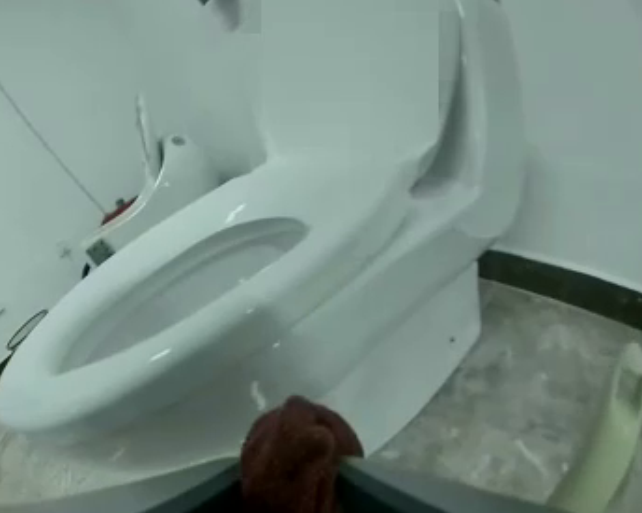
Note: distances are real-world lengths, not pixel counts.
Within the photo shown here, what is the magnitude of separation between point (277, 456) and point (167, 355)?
0.089 metres

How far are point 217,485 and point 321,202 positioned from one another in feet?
0.945

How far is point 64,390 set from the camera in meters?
0.126

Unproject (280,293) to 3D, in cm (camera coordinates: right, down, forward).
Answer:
(-2.2, 2.1, 15.6)

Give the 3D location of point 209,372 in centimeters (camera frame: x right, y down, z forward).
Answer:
(-6.2, 6.3, 13.9)

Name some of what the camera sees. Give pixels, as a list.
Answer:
- pale green brush (611, 431)

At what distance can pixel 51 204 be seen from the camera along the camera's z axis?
48.73 inches

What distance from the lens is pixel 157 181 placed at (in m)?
0.952

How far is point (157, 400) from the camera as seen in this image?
4.97 inches

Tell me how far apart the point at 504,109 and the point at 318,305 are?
1.112ft

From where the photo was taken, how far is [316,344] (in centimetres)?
18.5

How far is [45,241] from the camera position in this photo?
1.229 meters

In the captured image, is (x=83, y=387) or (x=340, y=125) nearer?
(x=83, y=387)

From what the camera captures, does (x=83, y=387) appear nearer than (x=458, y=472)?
Yes

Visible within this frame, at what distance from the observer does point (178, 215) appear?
0.414 meters

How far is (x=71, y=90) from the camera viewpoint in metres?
1.217

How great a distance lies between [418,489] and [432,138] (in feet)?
1.030

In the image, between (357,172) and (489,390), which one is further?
(489,390)
